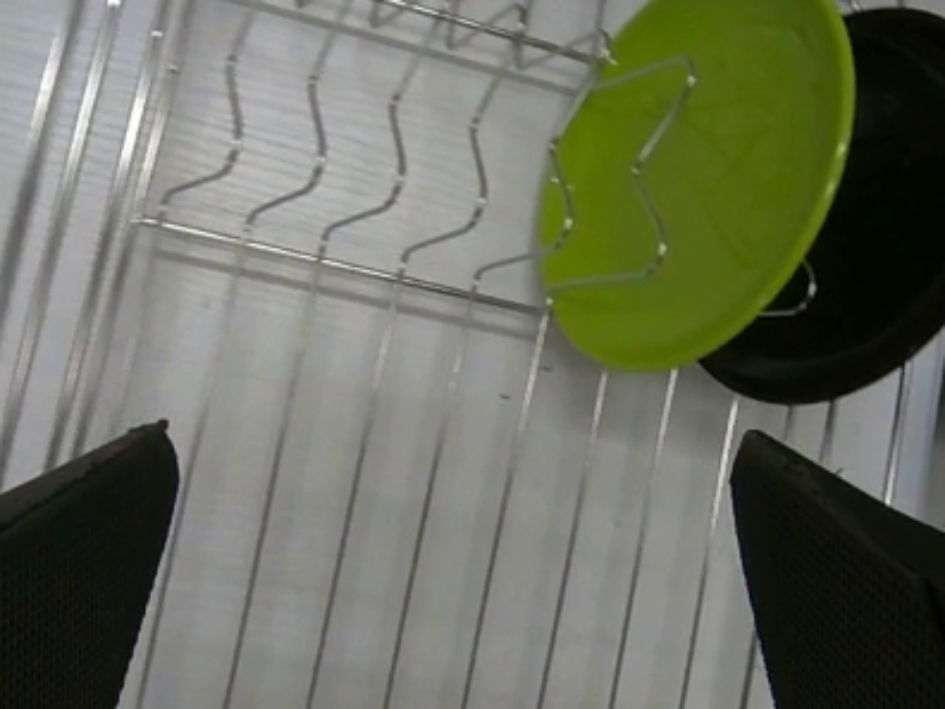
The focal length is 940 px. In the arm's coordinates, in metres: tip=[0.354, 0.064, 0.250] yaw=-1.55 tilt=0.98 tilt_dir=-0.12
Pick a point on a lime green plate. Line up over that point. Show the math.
Lime green plate: at (736, 53)
Spot straight below the gripper: (348, 432)
Offset right in the picture ≈ 0.123 m
Offset up in the picture ≈ 0.132 m
Picture right, in the arm's axes = (cos(yaw), sin(yaw)) = (cos(-1.55), sin(-1.55)) = (0.021, -1.000)
Picture up, in the arm's axes = (-sin(yaw), cos(yaw)) = (1.000, 0.021)
Move = offset right × picture right + offset up × picture up = 0.123 × (0.021, -1.000) + 0.132 × (1.000, 0.021) = (0.135, -0.120) m
New position = tip + move = (0.354, 0.064) + (0.135, -0.120) = (0.489, -0.056) m
Distance to move = √(0.135² + (-0.120)²) = 0.181 m
Lined up before the move (within 0.02 m)? 0.181 ≥ 0.02, so no
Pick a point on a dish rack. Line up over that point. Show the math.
Dish rack: at (449, 638)
Spot straight below the gripper: (348, 432)
Offset right in the picture ≈ 0.044 m
Offset up in the picture ≈ -0.084 m
Picture right, in the arm's axes = (cos(yaw), sin(yaw)) = (cos(-1.55), sin(-1.55)) = (0.021, -1.000)
Picture up, in the arm's axes = (-sin(yaw), cos(yaw)) = (1.000, 0.021)
Move = offset right × picture right + offset up × picture up = 0.044 × (0.021, -1.000) + (-0.084) × (1.000, 0.021) = (-0.083, -0.046) m
New position = tip + move = (0.354, 0.064) + (-0.083, -0.046) = (0.271, 0.018) m
Distance to move = √((-0.083)² + (-0.046)²) = 0.095 m
Lined up before the move (within 0.02 m)? 0.095 ≥ 0.02, so no
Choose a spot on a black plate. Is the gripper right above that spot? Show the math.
Black plate: at (910, 227)
Spot straight below the gripper: (348, 432)
Offset right in the picture ≈ 0.174 m
Offset up in the picture ≈ 0.070 m
Picture right, in the arm's axes = (cos(yaw), sin(yaw)) = (cos(-1.55), sin(-1.55)) = (0.021, -1.000)
Picture up, in the arm's axes = (-sin(yaw), cos(yaw)) = (1.000, 0.021)
Move = offset right × picture right + offset up × picture up = 0.174 × (0.021, -1.000) + 0.070 × (1.000, 0.021) = (0.074, -0.173) m
New position = tip + move = (0.354, 0.064) + (0.074, -0.173) = (0.428, -0.109) m
Distance to move = √(0.074² + (-0.173)²) = 0.188 m
Lined up (within 0.02 m)? 0.188 ≥ 0.02, so no
